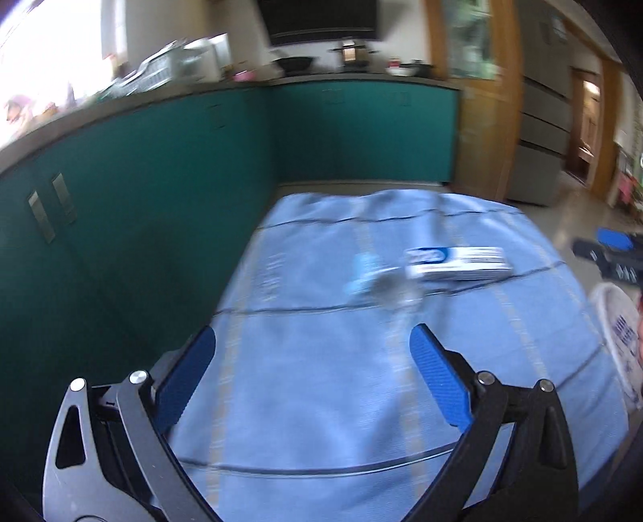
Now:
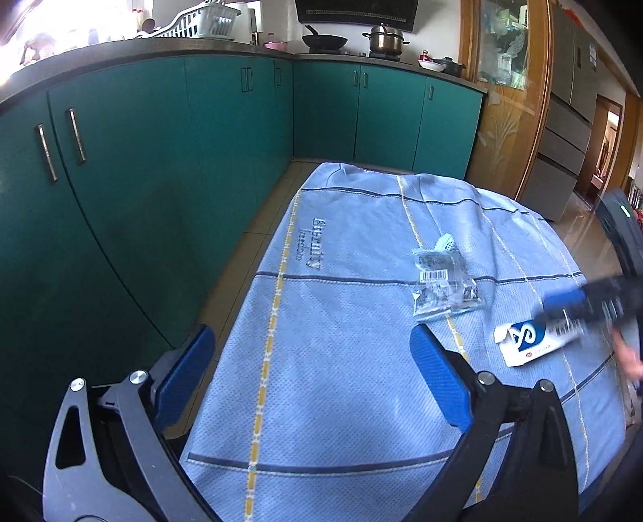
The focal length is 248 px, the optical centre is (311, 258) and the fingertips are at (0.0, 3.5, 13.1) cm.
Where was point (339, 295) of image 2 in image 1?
[290, 324]
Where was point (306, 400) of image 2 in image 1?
[261, 414]
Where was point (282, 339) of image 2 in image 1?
[239, 365]
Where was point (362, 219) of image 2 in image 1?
[317, 248]
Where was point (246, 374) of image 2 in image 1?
[210, 394]
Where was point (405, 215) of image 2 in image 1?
[359, 238]
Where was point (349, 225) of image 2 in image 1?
[304, 256]
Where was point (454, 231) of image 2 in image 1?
[410, 245]
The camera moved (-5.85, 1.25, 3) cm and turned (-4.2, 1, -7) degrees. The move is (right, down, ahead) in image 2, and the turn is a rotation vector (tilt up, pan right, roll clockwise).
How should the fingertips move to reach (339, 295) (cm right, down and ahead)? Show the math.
In image 1: (290, 324)
Lens distortion: small
Corrected for the turn = (290, 324) rotated by (4.2, -1, 7) degrees = (279, 302)
Disparity in x = 279 - 339 = -60 px
Pixels from centre = 279 - 311 = -32 px
Depth = (focal length * move right - pixels from centre * move ahead) / disparity = (248 * (-5.85) - (-32) * 3) / (-60) = (-1450.8 - (-96)) / (-60) = -1354.8 / (-60) = 22.6 cm
Right of the camera = (x - centre x) * depth / focal length = (339 - 311) * 22.6 / 248 = 2.6 cm
Down from the camera = (y - centre y) * depth / focal length = (295 - 258) * 22.6 / 248 = 3.4 cm
Offset = (right, down, depth) - fingertips = (2.6, 3.4, 22.6) - (0.0, 3.5, 13.1) = (2.6, -0.1, 9.5) cm
Between the fingers? no
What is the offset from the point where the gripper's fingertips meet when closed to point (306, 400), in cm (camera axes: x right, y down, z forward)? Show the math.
In image 1: (261, 414)
Lens distortion: too large to triangulate
Depth by eye ~ 15.0 cm
Right of the camera ~ -0.3 cm
Down from the camera ~ 9.7 cm
Offset = (right, down, depth) - fingertips = (-0.3, 9.7, 15.0) - (0.0, 3.5, 13.1) = (-0.3, 6.2, 1.9) cm
Between the fingers? no
